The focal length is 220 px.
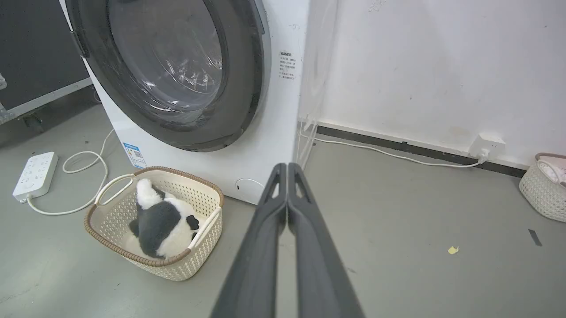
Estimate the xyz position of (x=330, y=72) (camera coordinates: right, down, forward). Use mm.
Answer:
(205, -349, 900)

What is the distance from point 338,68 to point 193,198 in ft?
2.394

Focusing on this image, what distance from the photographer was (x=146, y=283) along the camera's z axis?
533mm

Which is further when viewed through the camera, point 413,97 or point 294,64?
point 413,97

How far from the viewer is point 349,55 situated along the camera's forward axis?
843mm

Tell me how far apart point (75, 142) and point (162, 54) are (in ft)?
2.594

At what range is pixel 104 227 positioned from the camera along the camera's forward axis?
1.768 feet

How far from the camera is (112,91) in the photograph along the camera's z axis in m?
0.549

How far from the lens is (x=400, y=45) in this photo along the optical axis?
768mm

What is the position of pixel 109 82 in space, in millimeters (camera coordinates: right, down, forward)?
(-430, -186, 535)

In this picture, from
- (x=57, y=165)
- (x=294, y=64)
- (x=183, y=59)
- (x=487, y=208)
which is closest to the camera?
(x=294, y=64)

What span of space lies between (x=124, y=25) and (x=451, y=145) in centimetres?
119.6

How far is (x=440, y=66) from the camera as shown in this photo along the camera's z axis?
762mm

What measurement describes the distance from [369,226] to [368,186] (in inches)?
7.11

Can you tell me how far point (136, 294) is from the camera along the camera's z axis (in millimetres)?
512

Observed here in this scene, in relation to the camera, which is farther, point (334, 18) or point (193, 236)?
point (334, 18)

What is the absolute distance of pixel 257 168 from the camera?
23.16 inches

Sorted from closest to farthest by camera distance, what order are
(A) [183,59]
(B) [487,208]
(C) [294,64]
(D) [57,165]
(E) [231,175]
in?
1. (C) [294,64]
2. (A) [183,59]
3. (E) [231,175]
4. (B) [487,208]
5. (D) [57,165]

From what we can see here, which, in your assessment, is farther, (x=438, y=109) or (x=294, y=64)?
(x=438, y=109)

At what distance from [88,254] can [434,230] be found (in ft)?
3.367

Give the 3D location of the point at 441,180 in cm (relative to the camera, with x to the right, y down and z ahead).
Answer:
(64.4, 9.8, 85.9)

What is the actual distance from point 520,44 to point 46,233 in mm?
1583

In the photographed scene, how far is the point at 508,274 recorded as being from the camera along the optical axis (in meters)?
0.569
